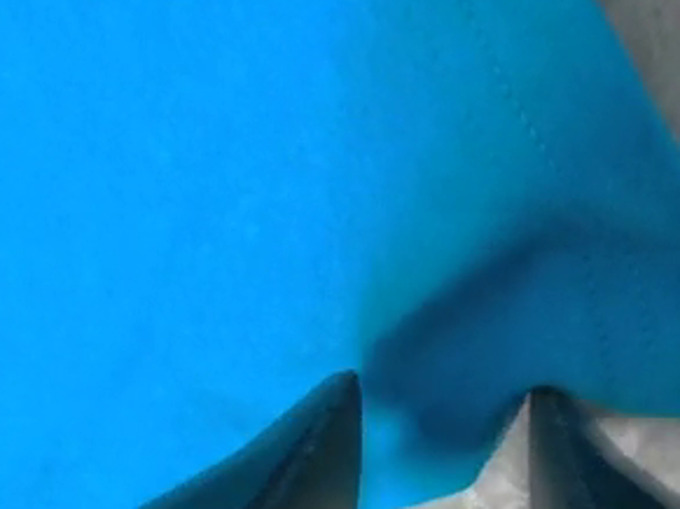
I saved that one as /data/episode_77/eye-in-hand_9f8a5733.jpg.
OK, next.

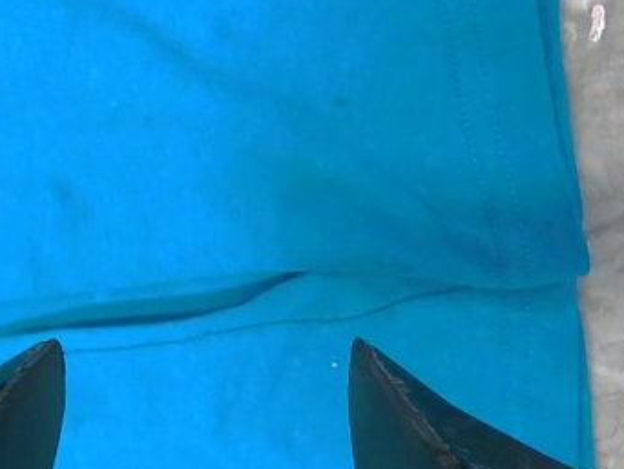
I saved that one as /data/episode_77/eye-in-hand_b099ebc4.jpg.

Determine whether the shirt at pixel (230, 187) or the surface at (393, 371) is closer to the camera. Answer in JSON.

{"estimate": "surface at (393, 371)"}

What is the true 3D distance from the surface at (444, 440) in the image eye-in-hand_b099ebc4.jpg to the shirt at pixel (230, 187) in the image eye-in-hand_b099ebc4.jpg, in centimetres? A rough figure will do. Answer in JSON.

{"estimate_cm": 13}

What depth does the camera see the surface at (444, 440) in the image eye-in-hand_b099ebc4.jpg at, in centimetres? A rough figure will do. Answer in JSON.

{"estimate_cm": 9}

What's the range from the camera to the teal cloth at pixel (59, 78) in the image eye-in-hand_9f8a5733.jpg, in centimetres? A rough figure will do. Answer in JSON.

{"estimate_cm": 15}

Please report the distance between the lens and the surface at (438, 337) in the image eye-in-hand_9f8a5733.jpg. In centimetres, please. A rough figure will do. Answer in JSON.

{"estimate_cm": 15}

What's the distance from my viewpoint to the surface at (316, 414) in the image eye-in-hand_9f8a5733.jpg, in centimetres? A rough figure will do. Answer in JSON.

{"estimate_cm": 12}

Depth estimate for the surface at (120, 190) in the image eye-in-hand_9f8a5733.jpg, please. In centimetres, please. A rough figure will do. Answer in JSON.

{"estimate_cm": 15}

